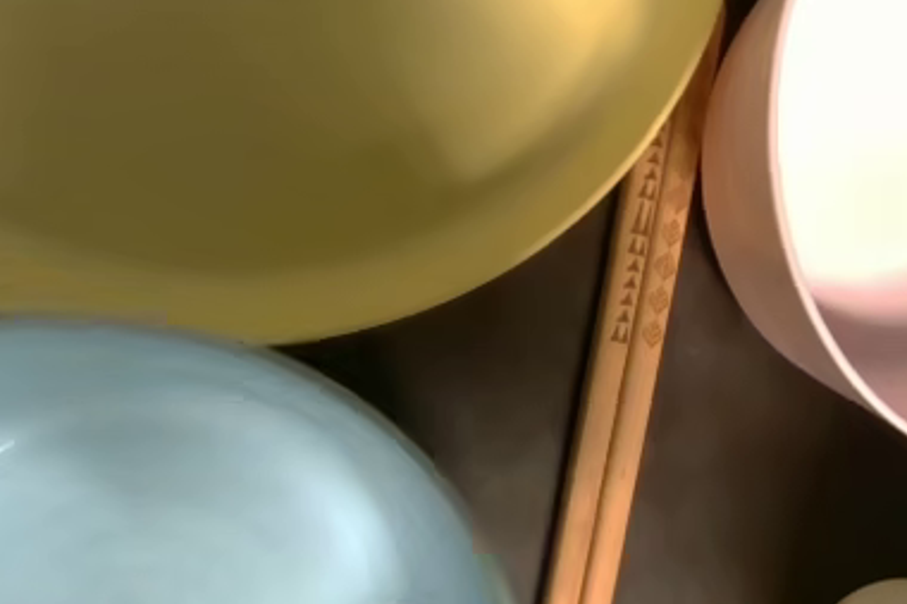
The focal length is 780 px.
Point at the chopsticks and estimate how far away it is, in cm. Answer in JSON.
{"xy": [628, 349], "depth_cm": 16.3}
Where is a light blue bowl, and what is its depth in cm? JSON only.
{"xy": [96, 564], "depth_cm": 13.8}
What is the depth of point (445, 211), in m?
0.150
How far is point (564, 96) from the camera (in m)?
0.154
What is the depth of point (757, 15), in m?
0.141
